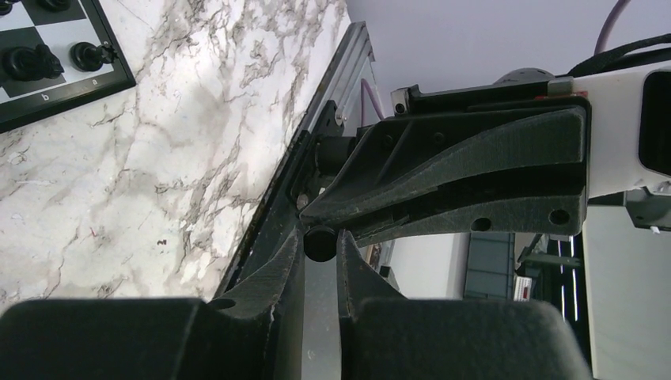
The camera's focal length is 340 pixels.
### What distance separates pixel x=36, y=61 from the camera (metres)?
Its depth is about 0.191 m.

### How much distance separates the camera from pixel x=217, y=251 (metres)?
About 0.366 m.

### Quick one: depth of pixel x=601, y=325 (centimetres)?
Approximately 218.3 cm.

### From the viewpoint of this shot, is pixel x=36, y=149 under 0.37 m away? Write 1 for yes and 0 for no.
1

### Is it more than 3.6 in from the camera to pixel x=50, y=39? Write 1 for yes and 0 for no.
1

